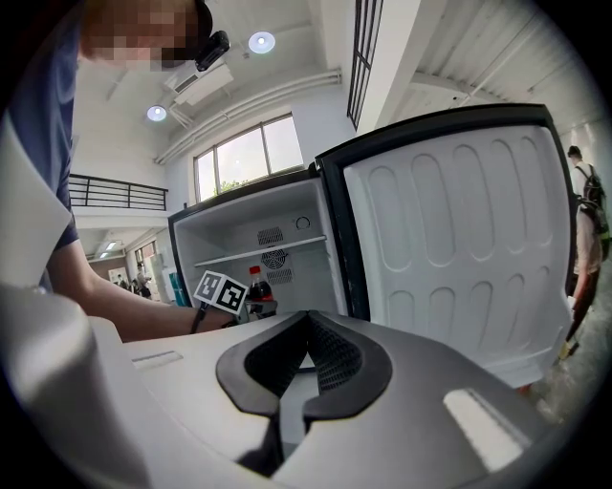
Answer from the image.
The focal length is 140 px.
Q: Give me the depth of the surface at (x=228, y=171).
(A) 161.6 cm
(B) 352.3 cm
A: B
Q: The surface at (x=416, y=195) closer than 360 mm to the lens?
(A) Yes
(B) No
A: A
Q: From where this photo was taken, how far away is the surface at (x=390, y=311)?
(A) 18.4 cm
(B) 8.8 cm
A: A
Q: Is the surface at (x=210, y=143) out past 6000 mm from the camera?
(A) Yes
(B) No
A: B
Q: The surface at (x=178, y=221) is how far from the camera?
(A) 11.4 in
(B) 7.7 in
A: A
